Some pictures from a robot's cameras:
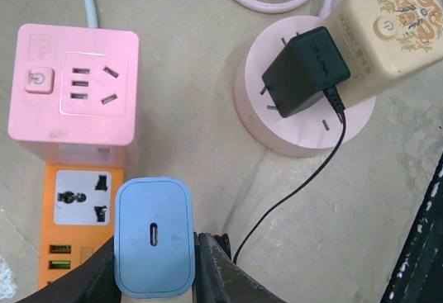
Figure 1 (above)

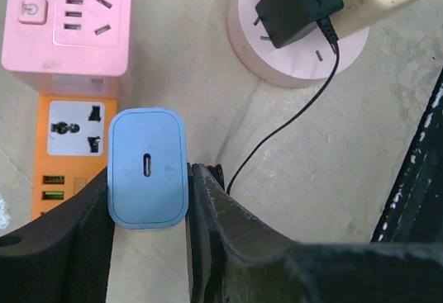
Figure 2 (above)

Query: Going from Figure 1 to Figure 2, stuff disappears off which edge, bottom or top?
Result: top
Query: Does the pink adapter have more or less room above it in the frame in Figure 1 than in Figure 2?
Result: more
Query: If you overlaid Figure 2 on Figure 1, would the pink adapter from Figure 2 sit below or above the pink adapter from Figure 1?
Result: above
